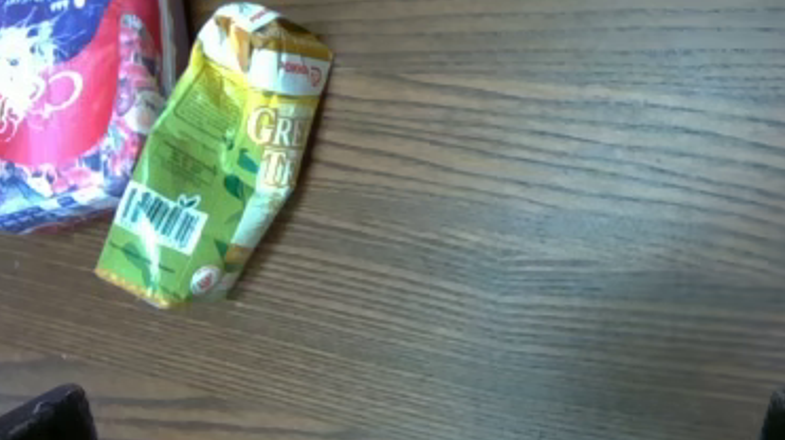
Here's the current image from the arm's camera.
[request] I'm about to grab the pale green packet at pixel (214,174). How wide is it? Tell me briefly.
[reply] 2.5in, roughly.
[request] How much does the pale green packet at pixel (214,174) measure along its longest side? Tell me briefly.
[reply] 5.2in, roughly.
